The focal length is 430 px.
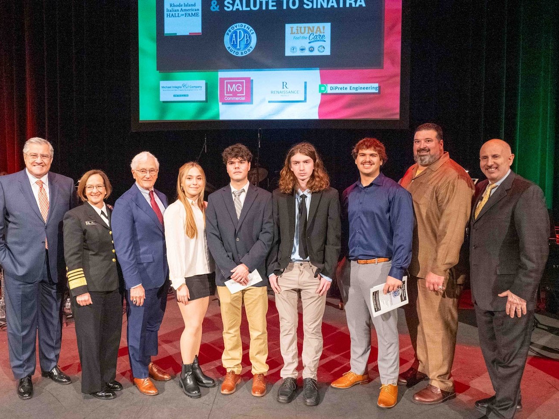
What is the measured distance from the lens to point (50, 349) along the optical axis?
2887 millimetres

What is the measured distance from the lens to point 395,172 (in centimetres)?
554

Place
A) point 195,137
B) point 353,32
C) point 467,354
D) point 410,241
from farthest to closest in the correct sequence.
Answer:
point 195,137 > point 353,32 > point 467,354 > point 410,241

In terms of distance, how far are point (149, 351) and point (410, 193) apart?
1.94 metres

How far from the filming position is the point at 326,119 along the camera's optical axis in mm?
4906

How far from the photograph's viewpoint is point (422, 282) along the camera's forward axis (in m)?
2.71

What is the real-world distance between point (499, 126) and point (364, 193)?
345cm

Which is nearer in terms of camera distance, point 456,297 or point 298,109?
point 456,297

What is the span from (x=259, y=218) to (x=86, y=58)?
4772mm

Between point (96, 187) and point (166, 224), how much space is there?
1.58 feet

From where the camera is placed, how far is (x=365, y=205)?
257 cm

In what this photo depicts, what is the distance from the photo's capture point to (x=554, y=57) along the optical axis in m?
4.97

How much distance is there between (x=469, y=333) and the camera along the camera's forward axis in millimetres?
3923

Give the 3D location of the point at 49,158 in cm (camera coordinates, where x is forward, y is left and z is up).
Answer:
(284, 152, 34)

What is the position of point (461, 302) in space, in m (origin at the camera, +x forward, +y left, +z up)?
(4.87, -2.05, -1.05)

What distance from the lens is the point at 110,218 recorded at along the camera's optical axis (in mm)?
2624

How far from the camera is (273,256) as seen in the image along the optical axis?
8.77 feet

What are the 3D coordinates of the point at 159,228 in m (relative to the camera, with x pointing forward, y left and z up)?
(2.69, 0.75, -0.12)

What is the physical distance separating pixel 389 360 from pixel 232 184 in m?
1.43

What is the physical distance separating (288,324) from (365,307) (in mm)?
488

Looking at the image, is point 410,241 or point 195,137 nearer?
point 410,241

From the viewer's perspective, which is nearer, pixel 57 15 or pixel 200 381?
pixel 200 381

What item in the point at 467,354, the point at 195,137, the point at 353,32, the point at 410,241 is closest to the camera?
the point at 410,241
